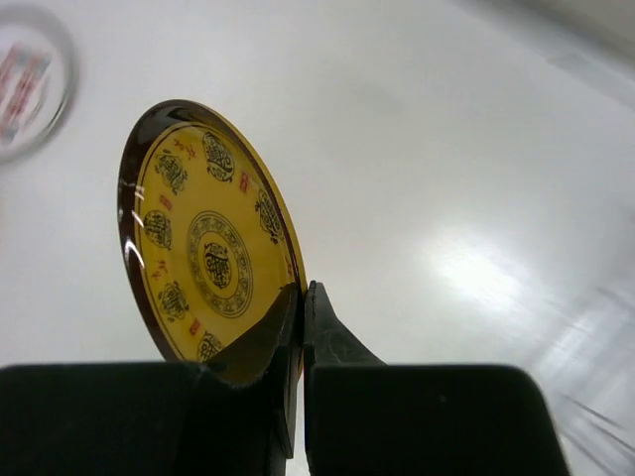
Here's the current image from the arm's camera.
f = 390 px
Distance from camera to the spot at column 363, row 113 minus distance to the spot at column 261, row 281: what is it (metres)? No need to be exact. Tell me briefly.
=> About 0.23 metres further away.
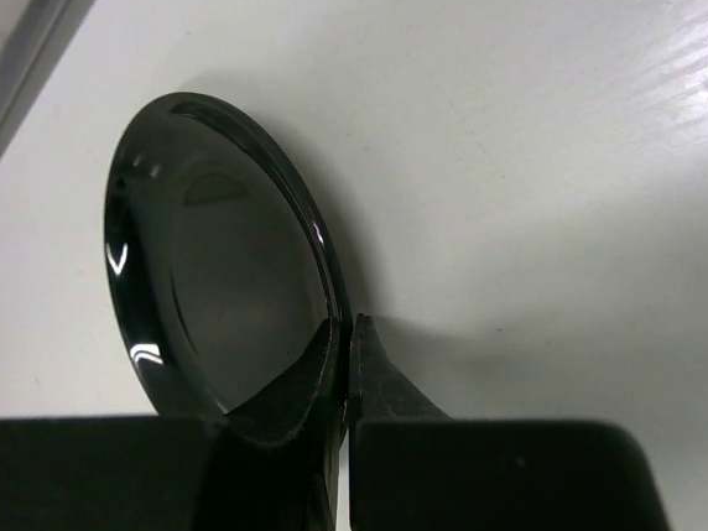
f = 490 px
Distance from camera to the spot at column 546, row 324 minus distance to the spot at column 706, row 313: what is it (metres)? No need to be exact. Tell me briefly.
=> About 0.02 metres further away.
